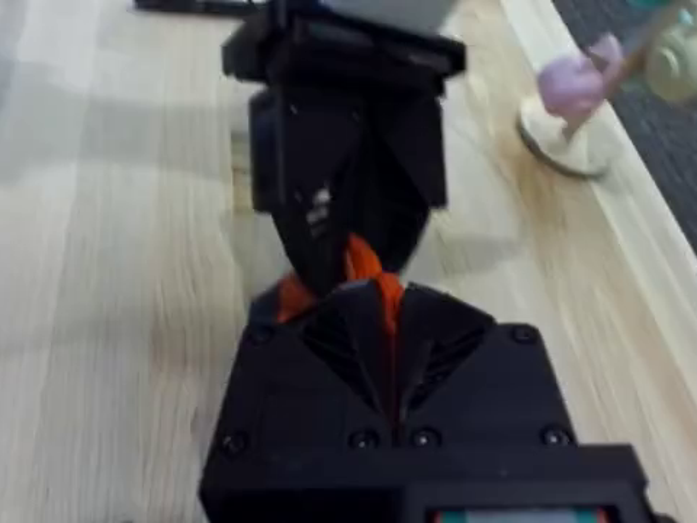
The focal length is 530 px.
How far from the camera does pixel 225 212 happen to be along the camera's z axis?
1.144ft

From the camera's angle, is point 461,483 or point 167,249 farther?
point 167,249

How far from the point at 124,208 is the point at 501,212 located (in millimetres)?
274

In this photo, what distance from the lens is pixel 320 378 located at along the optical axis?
5.04 inches

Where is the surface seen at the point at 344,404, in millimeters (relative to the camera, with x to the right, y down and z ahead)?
(-1, 32, 120)

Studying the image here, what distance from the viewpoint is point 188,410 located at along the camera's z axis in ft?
0.910

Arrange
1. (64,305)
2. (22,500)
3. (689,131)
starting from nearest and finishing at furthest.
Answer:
(22,500)
(64,305)
(689,131)

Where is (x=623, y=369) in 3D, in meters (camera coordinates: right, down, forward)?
(0.197, 0.078, 0.368)

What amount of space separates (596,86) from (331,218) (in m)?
0.299

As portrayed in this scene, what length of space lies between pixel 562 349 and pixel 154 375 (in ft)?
0.859

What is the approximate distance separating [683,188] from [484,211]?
212.0 centimetres

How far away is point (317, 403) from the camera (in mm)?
121

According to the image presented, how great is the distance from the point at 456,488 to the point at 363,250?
0.158 m

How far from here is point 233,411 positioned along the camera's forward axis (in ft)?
0.395

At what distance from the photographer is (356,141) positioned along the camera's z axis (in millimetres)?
236

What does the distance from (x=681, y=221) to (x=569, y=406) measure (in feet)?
6.560

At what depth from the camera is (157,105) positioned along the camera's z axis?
0.382 m

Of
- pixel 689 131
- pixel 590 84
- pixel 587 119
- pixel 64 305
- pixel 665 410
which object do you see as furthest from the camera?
pixel 689 131

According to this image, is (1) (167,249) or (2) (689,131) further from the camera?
(2) (689,131)

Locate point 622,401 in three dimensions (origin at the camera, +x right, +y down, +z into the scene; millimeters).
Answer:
(188, 96, 353)

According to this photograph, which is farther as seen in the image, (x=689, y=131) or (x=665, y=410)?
(x=689, y=131)

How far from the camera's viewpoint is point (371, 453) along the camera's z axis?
0.343 ft

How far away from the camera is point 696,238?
1.934 metres
